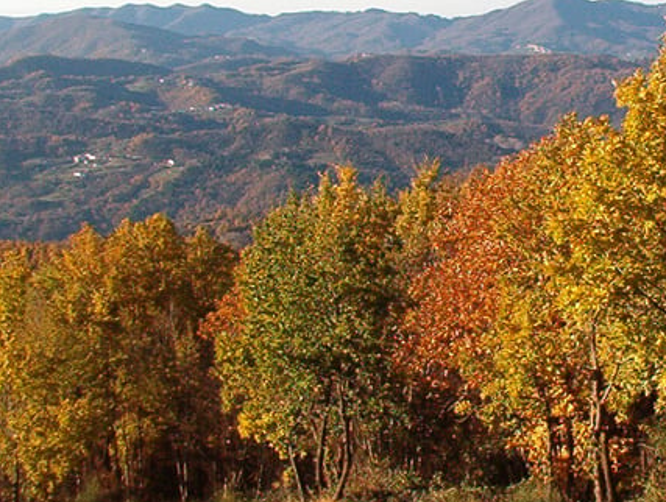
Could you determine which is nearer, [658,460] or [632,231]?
[632,231]

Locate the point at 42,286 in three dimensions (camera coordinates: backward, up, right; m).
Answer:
(-42.45, -1.38, -11.25)

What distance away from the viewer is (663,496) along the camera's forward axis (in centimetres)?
2225

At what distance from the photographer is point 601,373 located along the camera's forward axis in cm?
1981

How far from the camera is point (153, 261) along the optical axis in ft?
157

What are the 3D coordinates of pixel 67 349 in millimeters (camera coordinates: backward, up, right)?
(-38623, -3548, -9369)

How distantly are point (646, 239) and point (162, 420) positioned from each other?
29.0 meters

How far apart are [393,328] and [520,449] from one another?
17.0 feet

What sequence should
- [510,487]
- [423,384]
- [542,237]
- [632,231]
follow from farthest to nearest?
1. [423,384]
2. [510,487]
3. [542,237]
4. [632,231]

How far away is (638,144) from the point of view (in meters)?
16.7

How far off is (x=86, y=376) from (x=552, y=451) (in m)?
20.0

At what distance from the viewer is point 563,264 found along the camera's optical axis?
1783cm

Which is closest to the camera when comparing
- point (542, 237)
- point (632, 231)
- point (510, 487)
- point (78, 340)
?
point (632, 231)

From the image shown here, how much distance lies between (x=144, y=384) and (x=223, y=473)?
6649 mm

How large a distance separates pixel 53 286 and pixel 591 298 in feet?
101

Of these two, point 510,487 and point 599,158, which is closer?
point 599,158

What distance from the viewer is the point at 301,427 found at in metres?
32.6

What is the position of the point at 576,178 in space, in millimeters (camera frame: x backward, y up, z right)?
(-17972, 1282, 4313)

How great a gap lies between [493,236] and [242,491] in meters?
18.8

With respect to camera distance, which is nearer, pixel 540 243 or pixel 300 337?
pixel 540 243

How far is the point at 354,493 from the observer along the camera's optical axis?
91.7 ft

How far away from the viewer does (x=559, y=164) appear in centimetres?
1992

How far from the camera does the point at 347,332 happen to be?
28.8 m
